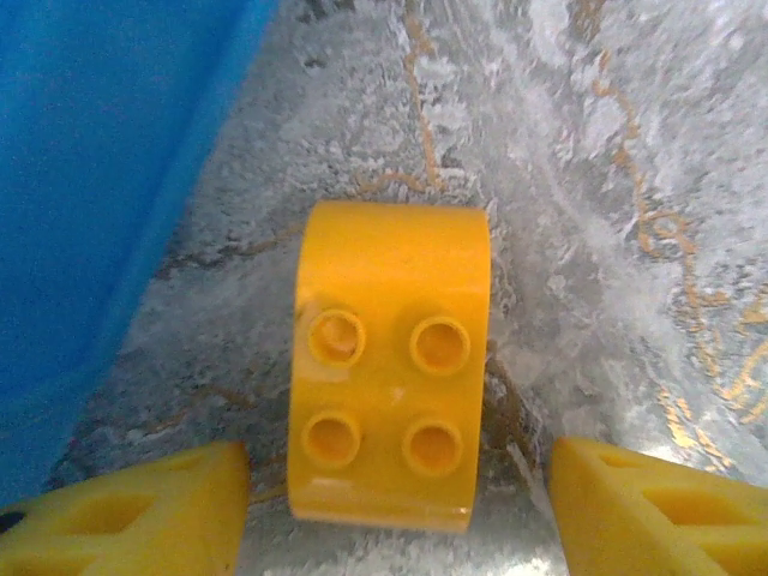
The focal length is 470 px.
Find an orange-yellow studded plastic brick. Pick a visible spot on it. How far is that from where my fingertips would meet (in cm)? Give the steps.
Where the fingertips would meet: pixel (396, 465), depth ~ 9.3 cm
Orange-yellow studded plastic brick: pixel (390, 323), depth ~ 7.6 cm
Ahead = object depth - fingertip depth = 7.6 - 9.3 = -1.7 cm
Right of the fingertips ~ -0.1 cm
Down from the fingertips ~ -2.9 cm
Total distance = sqrt(ahead**2 + right**2 + down**2) = sqrt((-1.7)**2 + (-0.1)**2 + (-2.9)**2) = 3.4 cm
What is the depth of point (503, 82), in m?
0.09
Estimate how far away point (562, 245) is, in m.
0.09
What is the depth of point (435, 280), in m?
0.08
